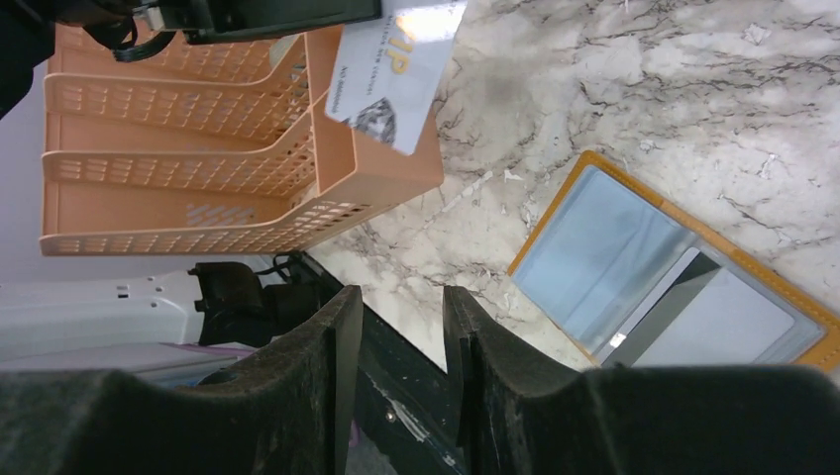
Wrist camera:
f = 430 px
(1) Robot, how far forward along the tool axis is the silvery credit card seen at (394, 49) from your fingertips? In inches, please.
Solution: 4.4 inches
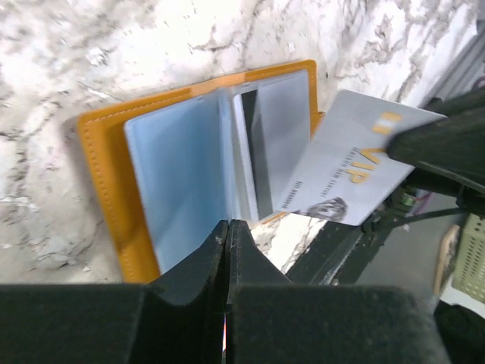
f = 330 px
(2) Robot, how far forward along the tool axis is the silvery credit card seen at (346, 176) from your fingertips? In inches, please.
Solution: 1.2 inches
